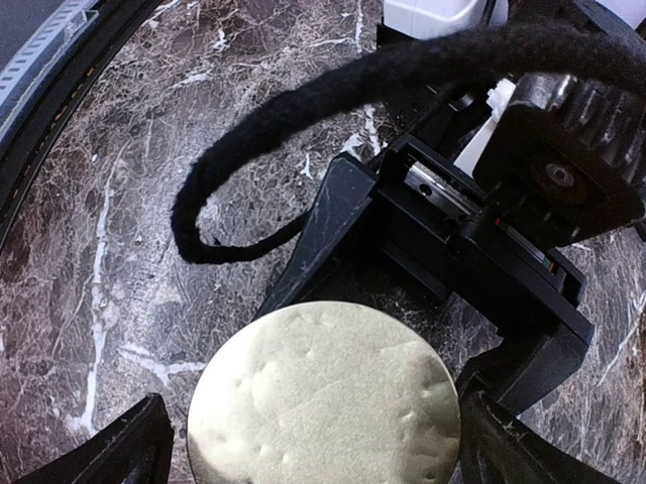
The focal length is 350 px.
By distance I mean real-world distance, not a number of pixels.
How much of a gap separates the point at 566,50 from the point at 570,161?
0.087 feet

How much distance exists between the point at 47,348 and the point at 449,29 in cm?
27.5

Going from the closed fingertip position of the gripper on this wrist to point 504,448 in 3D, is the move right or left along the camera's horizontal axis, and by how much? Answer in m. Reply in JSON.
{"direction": "right", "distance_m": 0.048}

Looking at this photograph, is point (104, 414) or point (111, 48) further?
point (111, 48)

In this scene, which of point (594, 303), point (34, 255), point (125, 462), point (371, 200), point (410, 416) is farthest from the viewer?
point (594, 303)

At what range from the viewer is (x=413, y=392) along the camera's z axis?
0.305 ft

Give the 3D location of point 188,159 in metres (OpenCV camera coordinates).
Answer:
(-0.076, -0.050, 0.198)

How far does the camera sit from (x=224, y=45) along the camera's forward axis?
237 mm

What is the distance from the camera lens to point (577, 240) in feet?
0.227

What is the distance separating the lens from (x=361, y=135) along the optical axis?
0.722 feet

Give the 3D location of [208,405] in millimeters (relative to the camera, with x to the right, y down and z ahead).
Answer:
(-30, 46, 88)

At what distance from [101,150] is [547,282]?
0.253 meters

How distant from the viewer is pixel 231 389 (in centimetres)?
9.0

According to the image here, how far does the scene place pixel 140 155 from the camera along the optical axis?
195 mm

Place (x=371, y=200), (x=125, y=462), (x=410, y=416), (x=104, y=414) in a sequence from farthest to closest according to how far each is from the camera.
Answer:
(x=104, y=414)
(x=371, y=200)
(x=410, y=416)
(x=125, y=462)

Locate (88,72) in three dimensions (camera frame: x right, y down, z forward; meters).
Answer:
(-0.181, -0.137, 0.215)

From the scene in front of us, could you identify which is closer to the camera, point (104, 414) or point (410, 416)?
point (410, 416)

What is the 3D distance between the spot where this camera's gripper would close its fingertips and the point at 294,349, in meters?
0.022

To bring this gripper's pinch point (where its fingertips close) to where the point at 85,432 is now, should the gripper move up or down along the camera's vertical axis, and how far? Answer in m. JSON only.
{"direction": "down", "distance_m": 0.049}

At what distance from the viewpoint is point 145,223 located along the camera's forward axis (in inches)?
7.13

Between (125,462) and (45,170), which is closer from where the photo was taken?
(125,462)

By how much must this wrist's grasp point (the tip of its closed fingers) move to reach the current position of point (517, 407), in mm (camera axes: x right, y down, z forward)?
(72, 6, 4)

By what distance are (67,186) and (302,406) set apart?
7.79 inches

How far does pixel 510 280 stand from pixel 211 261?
0.466ft

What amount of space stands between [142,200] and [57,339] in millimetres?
96

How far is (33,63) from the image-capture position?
0.210 m

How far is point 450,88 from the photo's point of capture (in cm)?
16.5
